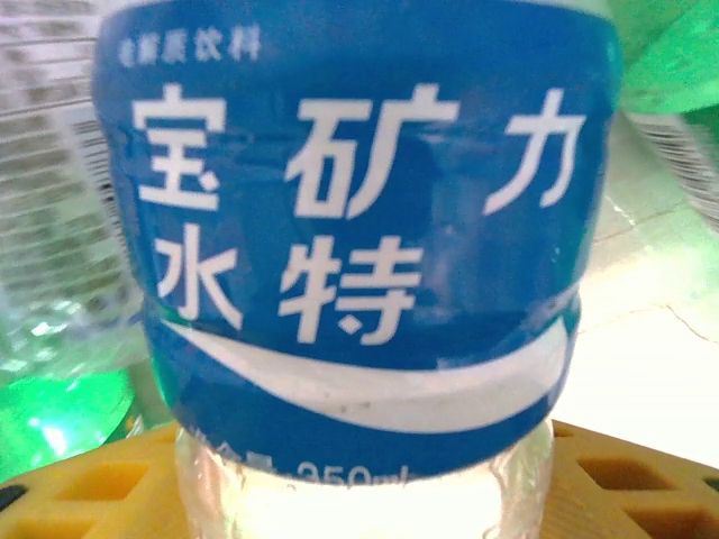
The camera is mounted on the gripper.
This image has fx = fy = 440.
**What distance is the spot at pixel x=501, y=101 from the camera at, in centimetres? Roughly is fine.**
5 centimetres

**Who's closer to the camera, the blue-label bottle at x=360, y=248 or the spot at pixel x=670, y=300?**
the blue-label bottle at x=360, y=248

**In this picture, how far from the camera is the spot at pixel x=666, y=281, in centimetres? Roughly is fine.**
11 centimetres

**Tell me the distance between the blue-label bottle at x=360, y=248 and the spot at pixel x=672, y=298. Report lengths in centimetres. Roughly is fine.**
11 centimetres

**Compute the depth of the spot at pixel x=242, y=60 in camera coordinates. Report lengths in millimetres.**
46 millimetres

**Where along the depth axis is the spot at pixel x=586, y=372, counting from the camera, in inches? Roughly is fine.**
5 inches

